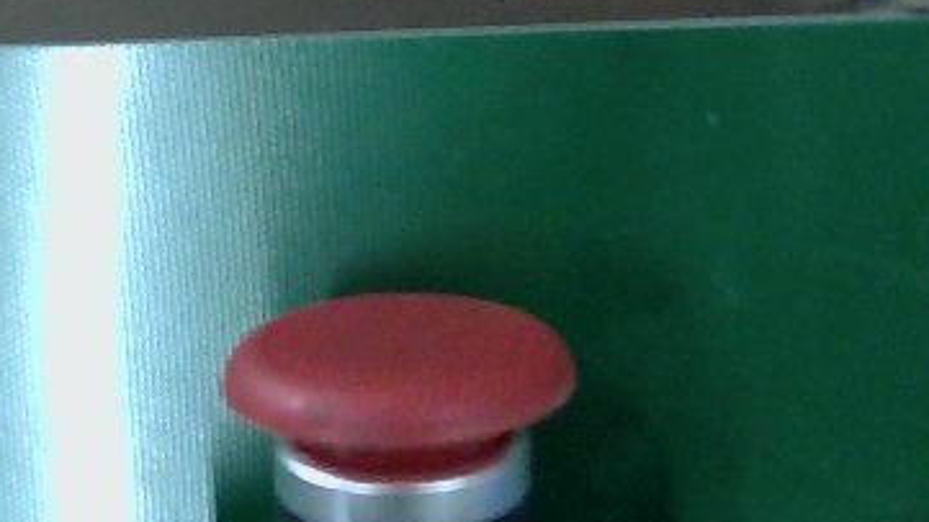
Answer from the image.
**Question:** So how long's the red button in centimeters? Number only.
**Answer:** 3.9

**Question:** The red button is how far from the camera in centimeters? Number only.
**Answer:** 12.9

